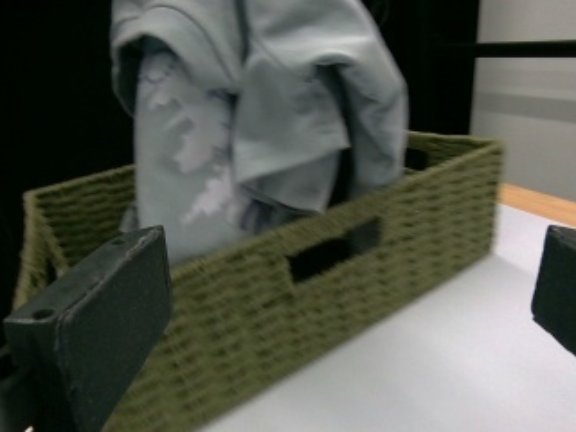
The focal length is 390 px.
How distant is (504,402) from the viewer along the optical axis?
0.799 ft

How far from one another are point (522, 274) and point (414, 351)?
5.55 inches

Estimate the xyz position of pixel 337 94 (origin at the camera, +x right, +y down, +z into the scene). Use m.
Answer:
(0.030, -0.074, 0.235)

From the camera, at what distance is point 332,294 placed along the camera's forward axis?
289 millimetres

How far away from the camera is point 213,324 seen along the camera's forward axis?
24.7cm

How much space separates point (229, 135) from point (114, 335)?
0.184m

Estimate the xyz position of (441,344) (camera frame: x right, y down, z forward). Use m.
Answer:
(0.120, 0.100, 0.295)

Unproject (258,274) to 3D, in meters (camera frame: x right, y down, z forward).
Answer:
(-0.018, 0.037, 0.251)

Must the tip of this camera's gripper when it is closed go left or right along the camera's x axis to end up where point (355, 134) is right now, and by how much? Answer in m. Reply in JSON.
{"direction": "right", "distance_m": 0.030}

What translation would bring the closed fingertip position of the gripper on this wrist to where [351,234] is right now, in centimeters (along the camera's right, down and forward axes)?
(3.2, 0.8, 18.2)

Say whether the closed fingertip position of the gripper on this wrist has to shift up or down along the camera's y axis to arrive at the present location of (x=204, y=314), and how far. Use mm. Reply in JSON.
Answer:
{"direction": "down", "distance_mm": 53}

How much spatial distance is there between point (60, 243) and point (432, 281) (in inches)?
14.81

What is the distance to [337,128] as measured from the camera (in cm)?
23.1

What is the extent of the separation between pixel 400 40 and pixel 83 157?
112.1 cm

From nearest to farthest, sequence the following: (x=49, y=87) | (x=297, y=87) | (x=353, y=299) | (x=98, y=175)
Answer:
(x=297, y=87), (x=353, y=299), (x=98, y=175), (x=49, y=87)

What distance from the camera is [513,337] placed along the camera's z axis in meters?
0.287

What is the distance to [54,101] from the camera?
706 mm

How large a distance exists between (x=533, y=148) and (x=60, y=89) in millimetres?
1479

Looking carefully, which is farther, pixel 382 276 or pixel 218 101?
pixel 382 276

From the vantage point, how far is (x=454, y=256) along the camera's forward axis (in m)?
0.348

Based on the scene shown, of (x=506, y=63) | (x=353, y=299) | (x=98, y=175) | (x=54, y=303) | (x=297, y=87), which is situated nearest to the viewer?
(x=54, y=303)

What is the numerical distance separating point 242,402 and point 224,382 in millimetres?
26

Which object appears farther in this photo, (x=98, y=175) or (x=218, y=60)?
(x=98, y=175)

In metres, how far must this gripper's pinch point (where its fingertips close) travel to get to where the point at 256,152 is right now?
0.137

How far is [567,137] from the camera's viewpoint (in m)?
1.280

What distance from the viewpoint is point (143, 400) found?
9.50 inches

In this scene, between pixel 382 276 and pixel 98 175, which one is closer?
pixel 382 276
